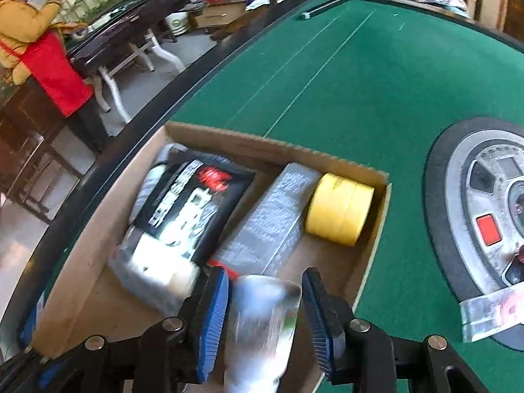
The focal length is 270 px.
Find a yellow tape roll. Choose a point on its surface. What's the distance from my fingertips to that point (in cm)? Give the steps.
Where the fingertips would meet: pixel (265, 278), depth ≈ 12.9 cm
Yellow tape roll: pixel (339, 207), depth ≈ 14.7 cm
Forward = object depth - fingertip depth = 14.7 - 12.9 = 1.8 cm
Right of the fingertips ≈ 4.2 cm
Down from the fingertips ≈ -3.5 cm
Straight-line distance = √(forward² + right² + down²) = √(1.8² + 4.2² + (-3.5)²) = 5.8 cm
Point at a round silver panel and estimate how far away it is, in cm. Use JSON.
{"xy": [483, 218], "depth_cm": 15.3}
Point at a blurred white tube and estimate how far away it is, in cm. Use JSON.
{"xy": [258, 343], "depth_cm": 11.8}
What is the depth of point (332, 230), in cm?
15.0
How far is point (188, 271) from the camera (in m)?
0.17
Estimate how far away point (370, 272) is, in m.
0.16
